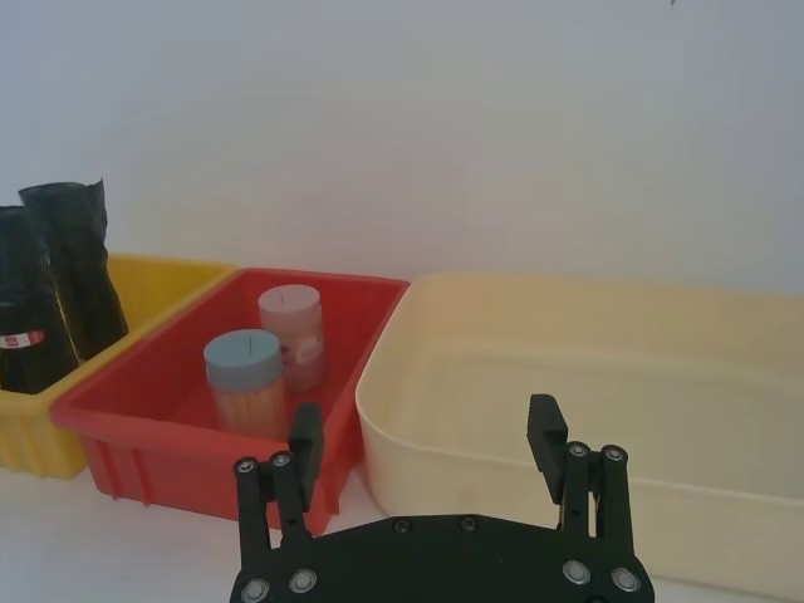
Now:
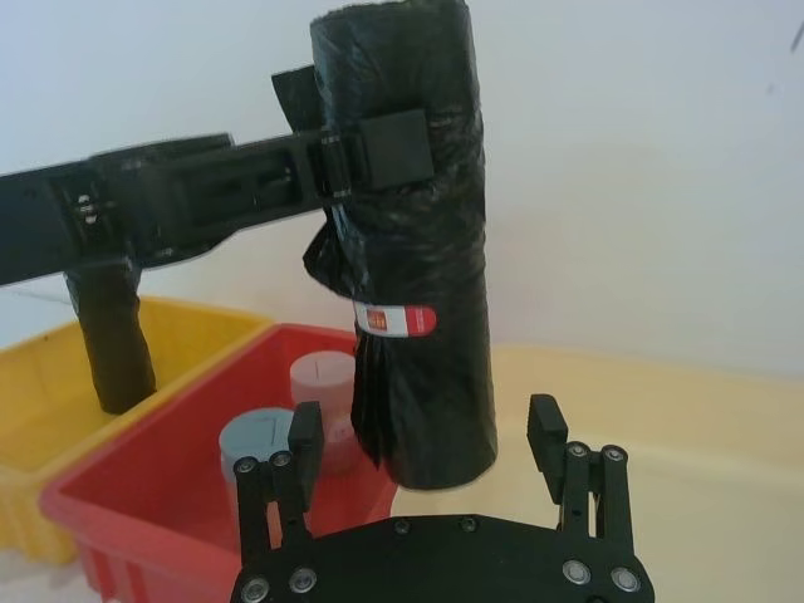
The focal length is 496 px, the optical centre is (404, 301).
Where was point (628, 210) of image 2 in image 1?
[550, 146]
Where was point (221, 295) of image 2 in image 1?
[183, 247]
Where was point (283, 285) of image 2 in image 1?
[243, 234]
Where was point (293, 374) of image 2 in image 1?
[261, 304]
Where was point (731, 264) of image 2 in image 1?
[637, 190]
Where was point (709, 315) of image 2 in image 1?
[621, 236]
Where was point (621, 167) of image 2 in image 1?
[542, 107]
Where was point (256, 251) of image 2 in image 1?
[215, 203]
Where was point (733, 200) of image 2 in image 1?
[635, 133]
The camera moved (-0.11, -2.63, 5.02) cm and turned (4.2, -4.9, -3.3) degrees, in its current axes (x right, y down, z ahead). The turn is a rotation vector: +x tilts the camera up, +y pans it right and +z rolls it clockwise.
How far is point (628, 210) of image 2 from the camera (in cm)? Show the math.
Match in image 1: (550, 146)
Lens distortion: small
With the camera's turn undone = (550, 146) rotated by (-4.2, 4.9, 3.3) degrees = (602, 191)
Shift in x = 602 − 628 = -26 px
Pixels from centre = 602 − 404 = 198 px
Depth = (focal length × move right − pixels from centre × move ahead) / shift = (496 × (-0.11) − 198 × 5.02) / (-26) = (-54.56 − 993.96) / (-26) = -1048.52 / (-26) = 40.3 cm
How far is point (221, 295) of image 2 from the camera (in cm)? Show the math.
Match in image 1: (183, 247)
Lens distortion: small
With the camera's turn undone = (183, 247) rotated by (-4.2, 4.9, 3.3) degrees = (235, 274)
Shift in y = 274 − 295 = -21 px
Pixels from centre = 274 − 301 = -27 px
Depth = (focal length × move down − pixels from centre × move ahead) / shift = (496 × (-2.63) − (-27) × 5.02) / (-21) = (-1304.48 − (-135.54)) / (-21) = -1168.94 / (-21) = 55.7 cm
